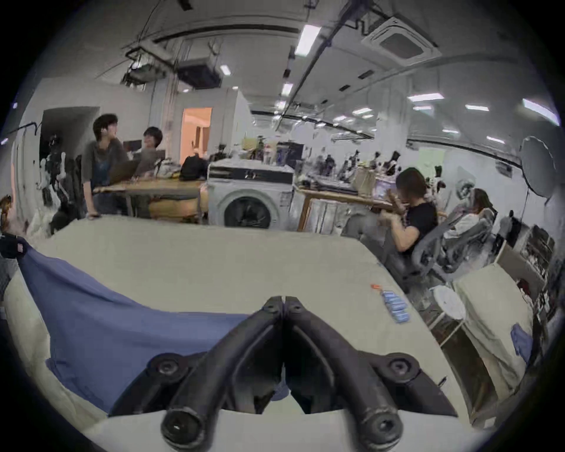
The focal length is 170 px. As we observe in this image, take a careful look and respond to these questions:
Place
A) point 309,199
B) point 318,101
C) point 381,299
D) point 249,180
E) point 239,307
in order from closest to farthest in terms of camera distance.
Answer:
1. point 239,307
2. point 381,299
3. point 249,180
4. point 309,199
5. point 318,101

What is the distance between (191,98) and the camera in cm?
413.0

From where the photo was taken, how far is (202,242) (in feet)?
2.308

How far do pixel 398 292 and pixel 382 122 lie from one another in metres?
6.638

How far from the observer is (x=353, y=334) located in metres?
0.376

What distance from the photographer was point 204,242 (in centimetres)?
71.0

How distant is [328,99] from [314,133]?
6.828 feet

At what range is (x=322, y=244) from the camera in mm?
830

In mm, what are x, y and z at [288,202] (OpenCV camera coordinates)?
(43, -169, 1160)

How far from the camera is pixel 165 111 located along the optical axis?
12.298 feet

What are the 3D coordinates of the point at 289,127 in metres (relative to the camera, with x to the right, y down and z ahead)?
(0.317, -4.650, 7.038)

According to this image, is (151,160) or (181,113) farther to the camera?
(181,113)

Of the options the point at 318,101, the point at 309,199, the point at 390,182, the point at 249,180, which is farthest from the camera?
the point at 318,101

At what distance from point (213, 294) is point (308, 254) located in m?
0.431

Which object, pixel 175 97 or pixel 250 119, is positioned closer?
pixel 175 97

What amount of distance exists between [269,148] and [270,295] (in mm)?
976

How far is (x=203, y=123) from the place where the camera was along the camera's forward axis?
4906 millimetres

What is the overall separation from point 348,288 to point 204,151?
6.440 m

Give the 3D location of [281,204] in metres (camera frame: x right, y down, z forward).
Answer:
(-0.007, -0.151, 1.165)

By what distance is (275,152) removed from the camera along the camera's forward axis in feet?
3.555

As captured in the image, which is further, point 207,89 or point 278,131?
point 278,131

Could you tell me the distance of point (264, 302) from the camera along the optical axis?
462 mm

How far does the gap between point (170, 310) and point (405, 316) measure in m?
0.740
